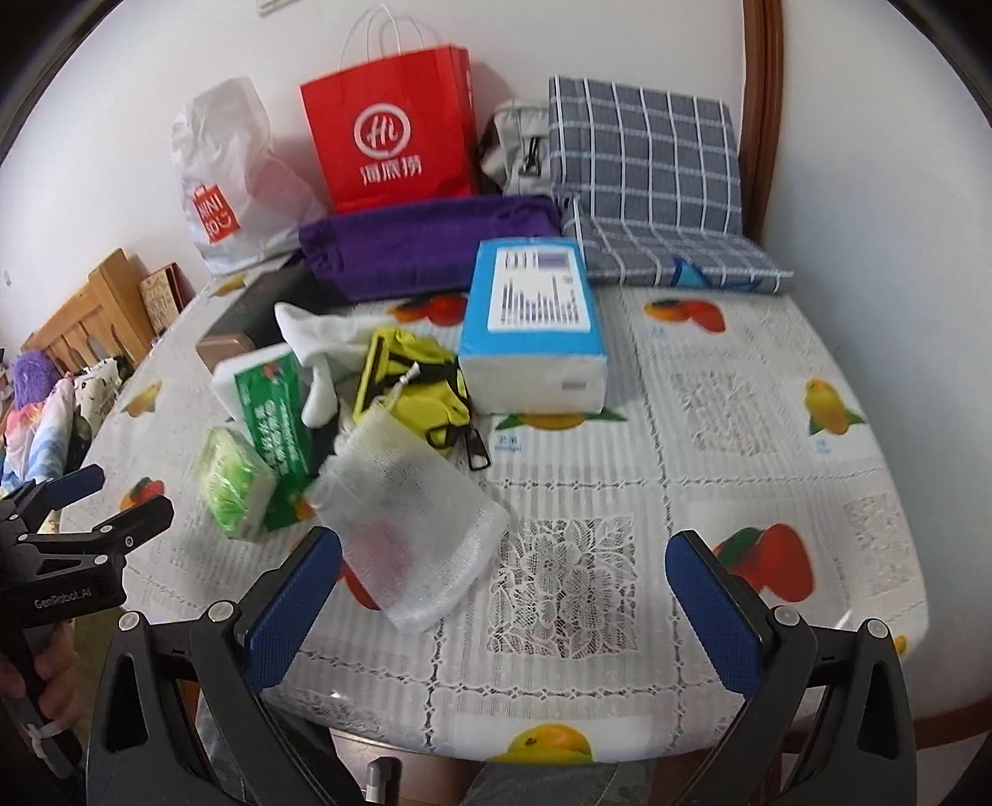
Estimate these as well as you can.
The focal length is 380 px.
Operator: The folded purple cloth located at (422,244) is how far from the camera? A rough figure will do.
Robot: Roughly 45 cm.
Operator: How far should the jaws open to grab the blue box located at (534,328)? A rough figure will do.
Robot: Approximately 9 cm.
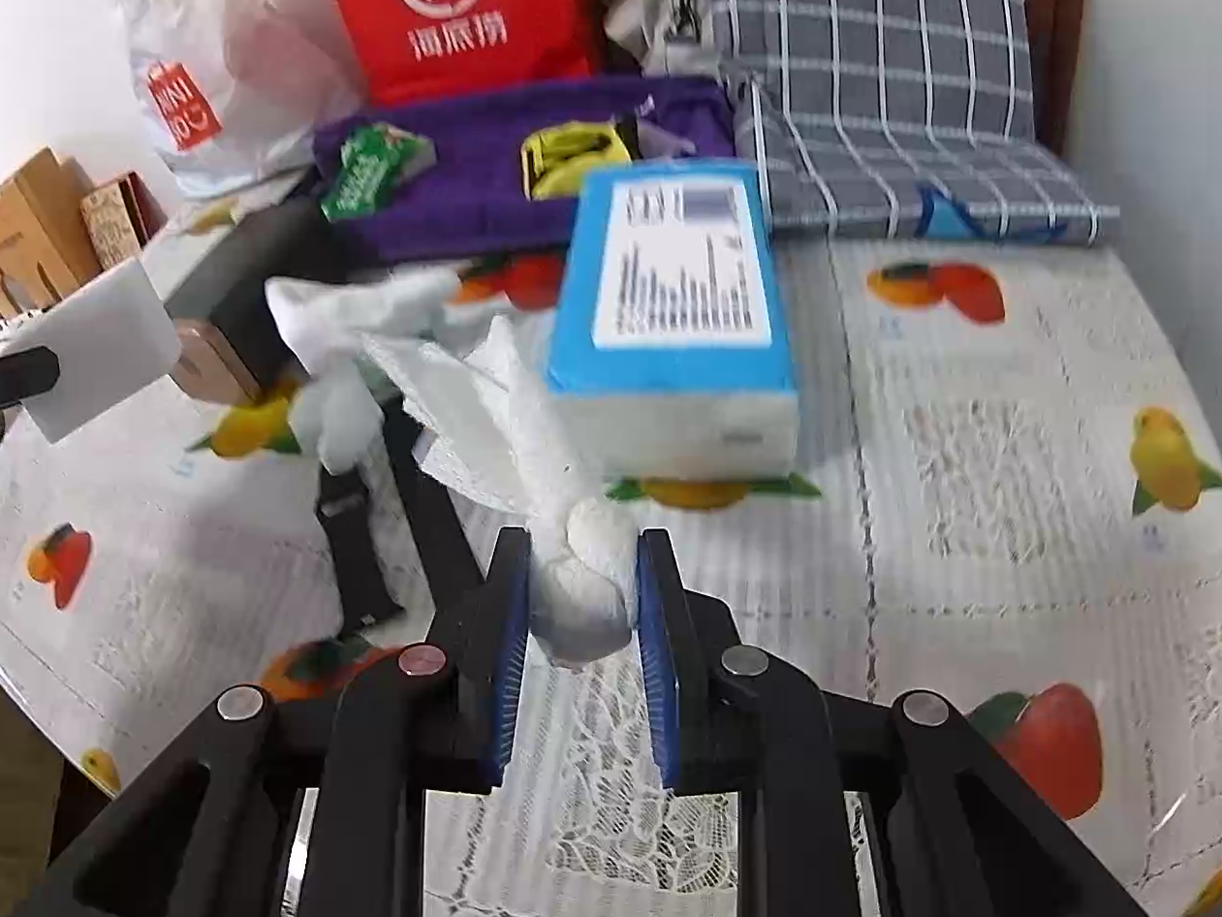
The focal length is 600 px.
Operator: The crumpled white tissue located at (475,395) is how far from the camera? A rough figure will do.
Robot: Roughly 16 cm.
Operator: How far should the jaws open to grab the blue tissue pack located at (669,317)? A rough figure will do.
Robot: Approximately 9 cm.
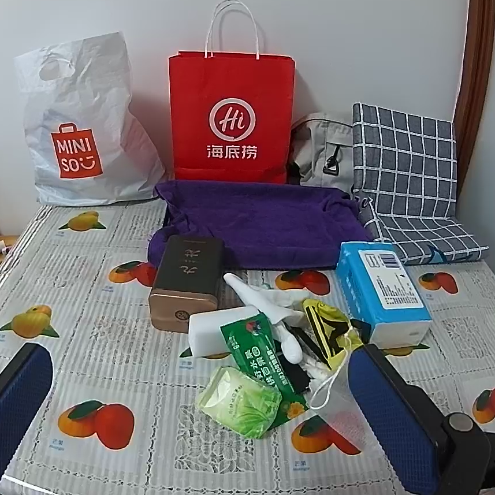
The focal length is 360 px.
Operator: The table located at (67,283) is how far from the camera? A rough figure will do.
Robot: Roughly 50 cm.
Operator: How far should the jaws open to grab the brown box located at (186,279)? A rough figure will do.
Robot: Approximately 8 cm.
